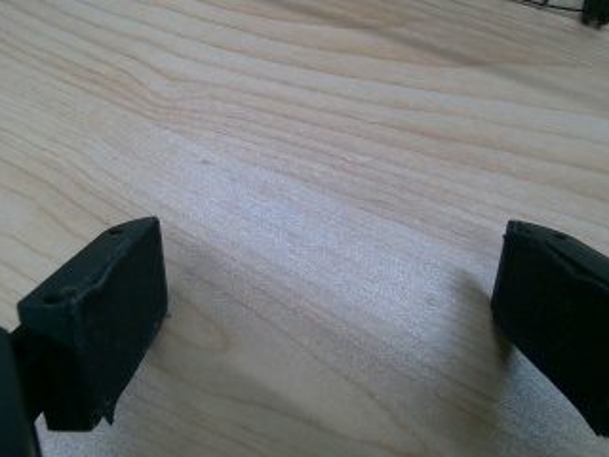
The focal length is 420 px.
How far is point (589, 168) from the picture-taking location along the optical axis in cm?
12.2

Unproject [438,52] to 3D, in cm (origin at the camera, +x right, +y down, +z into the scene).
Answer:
(4.6, -6.0, 14.2)

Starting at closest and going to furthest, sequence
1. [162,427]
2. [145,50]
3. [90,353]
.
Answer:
[90,353] → [162,427] → [145,50]

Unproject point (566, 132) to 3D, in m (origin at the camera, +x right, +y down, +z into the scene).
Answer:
(0.080, -0.029, 0.128)

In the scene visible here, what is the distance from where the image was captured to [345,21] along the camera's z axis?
0.149 m

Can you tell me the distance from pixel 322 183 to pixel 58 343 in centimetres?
7.7

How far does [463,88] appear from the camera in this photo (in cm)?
13.5

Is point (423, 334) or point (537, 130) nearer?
point (423, 334)

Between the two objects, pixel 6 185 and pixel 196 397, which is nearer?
pixel 196 397

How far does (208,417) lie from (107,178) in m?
0.072

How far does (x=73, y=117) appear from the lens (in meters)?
0.127

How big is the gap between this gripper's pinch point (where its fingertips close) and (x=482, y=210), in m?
0.045

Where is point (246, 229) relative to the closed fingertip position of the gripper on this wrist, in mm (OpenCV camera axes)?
(-22, -6, -2)

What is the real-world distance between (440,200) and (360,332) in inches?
1.73

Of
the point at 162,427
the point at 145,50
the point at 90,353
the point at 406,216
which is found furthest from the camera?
the point at 145,50

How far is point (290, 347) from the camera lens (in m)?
0.097

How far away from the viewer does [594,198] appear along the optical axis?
11.8 centimetres

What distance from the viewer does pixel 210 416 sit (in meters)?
0.090

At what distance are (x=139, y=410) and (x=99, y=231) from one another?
48mm

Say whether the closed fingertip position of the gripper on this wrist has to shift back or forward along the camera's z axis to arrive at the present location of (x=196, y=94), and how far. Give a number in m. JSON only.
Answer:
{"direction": "forward", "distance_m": 0.019}

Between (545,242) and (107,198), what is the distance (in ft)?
0.352

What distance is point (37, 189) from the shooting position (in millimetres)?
115

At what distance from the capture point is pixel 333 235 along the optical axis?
0.363ft

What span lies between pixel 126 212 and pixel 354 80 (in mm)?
82

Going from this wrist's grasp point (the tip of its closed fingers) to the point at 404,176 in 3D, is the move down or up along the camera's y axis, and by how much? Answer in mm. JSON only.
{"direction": "up", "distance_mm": 21}

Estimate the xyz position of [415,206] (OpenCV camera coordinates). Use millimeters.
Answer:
(31, -6, 115)

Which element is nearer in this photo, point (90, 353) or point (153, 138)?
point (90, 353)
